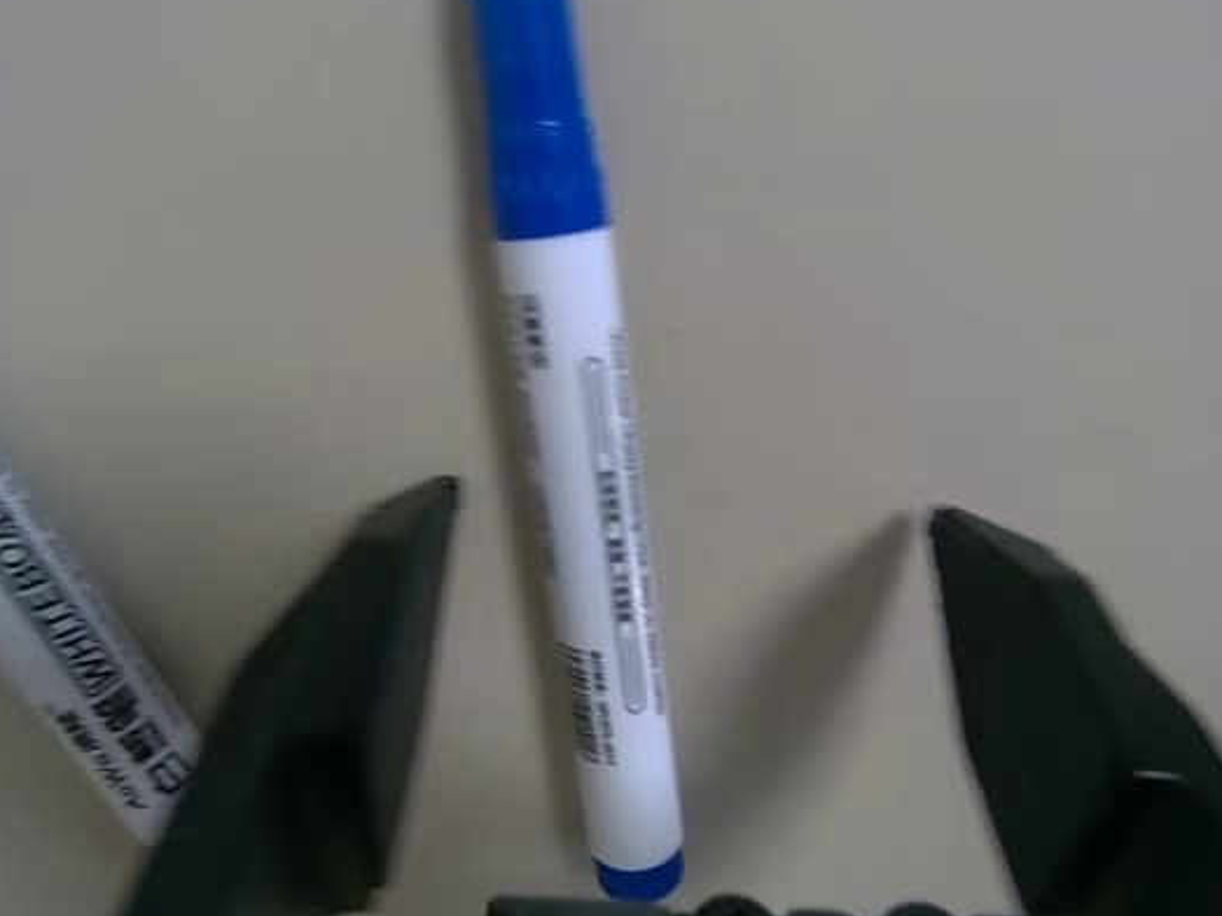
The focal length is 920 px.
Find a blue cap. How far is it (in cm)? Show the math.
Location: (538, 99)
Endpoints: (484, 80), (574, 68)
Size in pixels = √((574 − 484)² + (80 − 68)²) = 91 px
Real size ≈ 1.1 cm
Depth = focal length × real size ÷ size in pixels = 920 × 1.1 ÷ 91 = 11.1 cm
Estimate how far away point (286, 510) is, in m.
0.129
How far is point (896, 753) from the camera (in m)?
0.152
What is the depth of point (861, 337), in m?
0.125
